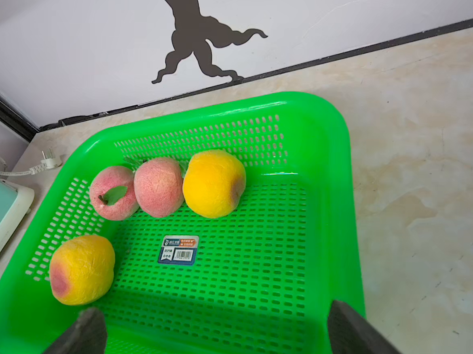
Input: For the pink peach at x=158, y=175 to come early in a sideways sweep across the picture, which side should the sweep start on, left or right? Format: JSON
Output: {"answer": "left"}
Input: In normalised coordinates running from -1 at the right edge to +1 at the left edge, is the pink peach's horizontal coordinate negative or positive? Format: JSON
Output: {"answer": "positive"}
